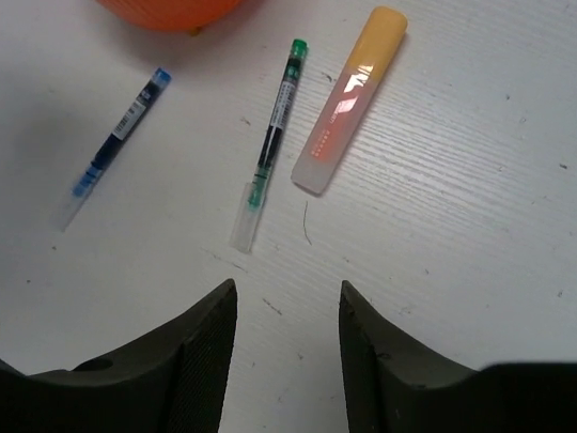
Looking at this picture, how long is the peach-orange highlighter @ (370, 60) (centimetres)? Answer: 11.8cm
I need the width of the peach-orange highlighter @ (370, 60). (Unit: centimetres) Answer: 2.3cm
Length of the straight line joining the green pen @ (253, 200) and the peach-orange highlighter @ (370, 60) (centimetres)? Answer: 11.2cm
